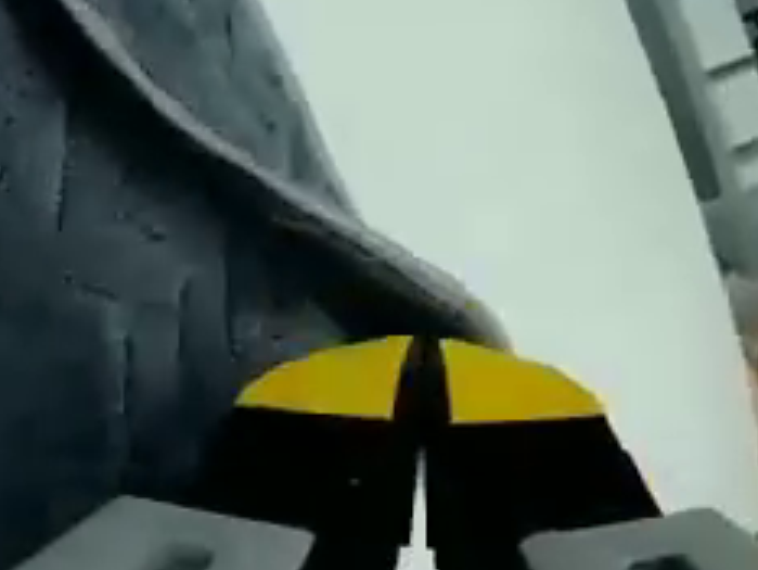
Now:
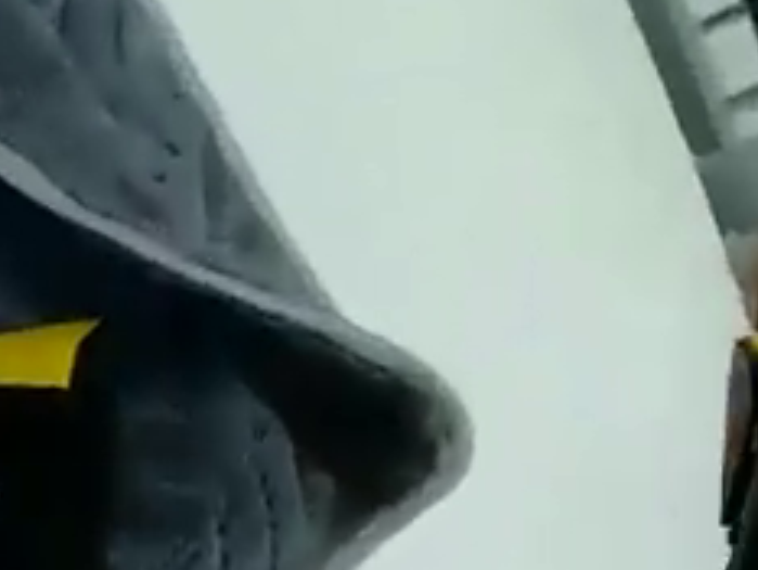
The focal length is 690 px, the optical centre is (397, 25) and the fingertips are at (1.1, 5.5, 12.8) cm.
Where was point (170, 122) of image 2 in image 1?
[269, 103]
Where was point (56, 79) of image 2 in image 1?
[190, 48]
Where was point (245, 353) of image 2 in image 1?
[325, 286]
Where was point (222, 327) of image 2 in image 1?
[310, 261]
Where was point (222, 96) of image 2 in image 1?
[305, 88]
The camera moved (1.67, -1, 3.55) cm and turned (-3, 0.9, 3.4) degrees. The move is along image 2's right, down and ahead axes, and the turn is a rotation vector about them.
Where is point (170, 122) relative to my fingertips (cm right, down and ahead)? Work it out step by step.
Same point in image 1: (269, 103)
Lens distortion: too large to triangulate
Depth ≈ 15.9 cm
Right of the camera ≈ -5.5 cm
Down from the camera ≈ 2.3 cm
Offset = (right, down, depth) − fingertips = (-5.5, 2.3, 15.9) − (1.1, 5.5, 12.8) = (-6.6, -3.2, 3.1) cm
Would closing now pinch that exact spot? no
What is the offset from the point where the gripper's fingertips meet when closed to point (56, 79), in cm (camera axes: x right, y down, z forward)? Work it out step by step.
Same point in image 1: (190, 48)
Lens distortion: too large to triangulate
Depth ≈ 13.4 cm
Right of the camera ≈ -7.3 cm
Down from the camera ≈ 1.1 cm
Offset = (right, down, depth) − fingertips = (-7.3, 1.1, 13.4) − (1.1, 5.5, 12.8) = (-8.4, -4.4, 0.6) cm
Would closing now pinch that exact spot? no
